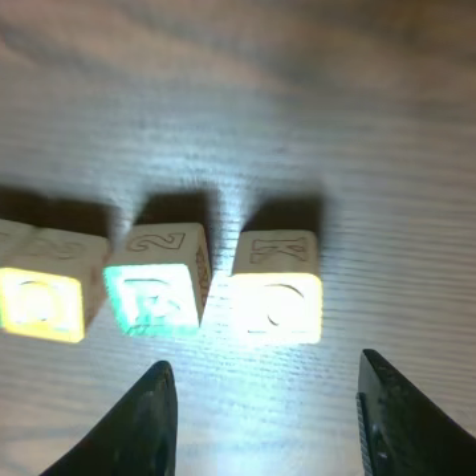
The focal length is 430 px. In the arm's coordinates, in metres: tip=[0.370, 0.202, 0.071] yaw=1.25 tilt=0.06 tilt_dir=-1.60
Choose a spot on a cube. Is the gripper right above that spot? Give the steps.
Cube: pixel (276, 281)
Going straight down, the gripper lands at: (266, 268)
Error right in the image ~ 0.004 m
Error up in the image ~ -0.003 m
Image right, in the arm's axes = (cos(yaw), sin(yaw)) = (cos(1.25), sin(1.25)) = (0.315, 0.949)
Image up, in the arm's axes = (-sin(yaw), cos(yaw)) = (-0.949, 0.315)
Move = error right * image right + error up * image up = 0.004 * (0.315, 0.949) + (-0.003) * (-0.949, 0.315) = (0.004, 0.003) m
Target = tip + move = (0.370, 0.202) + (0.004, 0.003) = (0.374, 0.205) m
Length of the move = sqrt(0.004**2 + 0.003**2) = 0.005 m
Lined up (within 0.02 m)? 0.005 < 0.02, so yes
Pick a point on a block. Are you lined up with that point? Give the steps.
Block: pixel (158, 269)
Going straight down, the gripper lands at: (266, 268)
Error right in the image ~ -0.036 m
Error up in the image ~ 0.000 m
Image right, in the arm's axes = (cos(yaw), sin(yaw)) = (cos(1.25), sin(1.25)) = (0.315, 0.949)
Image up, in the arm's axes = (-sin(yaw), cos(yaw)) = (-0.949, 0.315)
Move = error right * image right + error up * image up = -0.036 * (0.315, 0.949) + 0.000 * (-0.949, 0.315) = (-0.011, -0.034) m
Target = tip + move = (0.370, 0.202) + (-0.011, -0.034) = (0.359, 0.168) m
Length of the move = sqrt((-0.011)**2 + (-0.034)**2) = 0.036 m
Lined up (within 0.02 m)? 0.036 >= 0.02, so no
